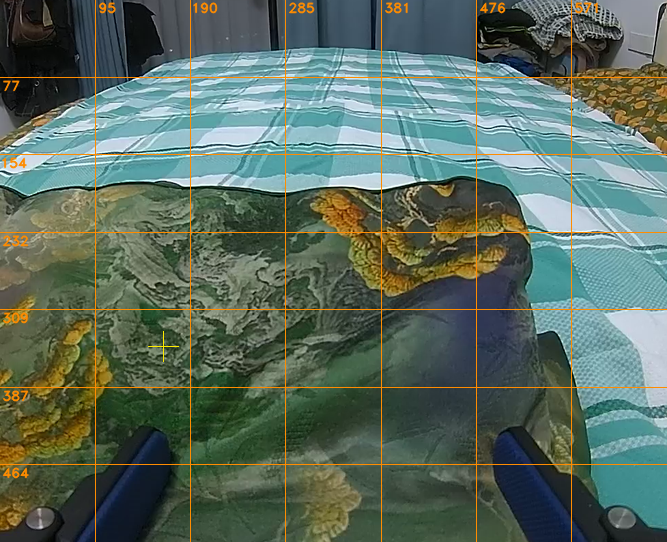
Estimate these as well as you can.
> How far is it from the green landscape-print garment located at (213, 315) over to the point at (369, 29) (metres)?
2.181
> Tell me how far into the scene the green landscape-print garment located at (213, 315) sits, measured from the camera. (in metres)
0.134
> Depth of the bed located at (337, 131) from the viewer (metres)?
0.493
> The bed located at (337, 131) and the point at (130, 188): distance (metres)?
0.349
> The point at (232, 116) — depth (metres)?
0.566
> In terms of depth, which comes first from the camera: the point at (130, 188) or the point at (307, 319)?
point at (307, 319)
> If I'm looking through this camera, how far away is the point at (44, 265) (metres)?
0.141
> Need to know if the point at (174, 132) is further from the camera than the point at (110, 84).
nope
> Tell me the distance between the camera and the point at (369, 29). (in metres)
1.904
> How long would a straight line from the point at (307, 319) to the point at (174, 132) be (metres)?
0.480
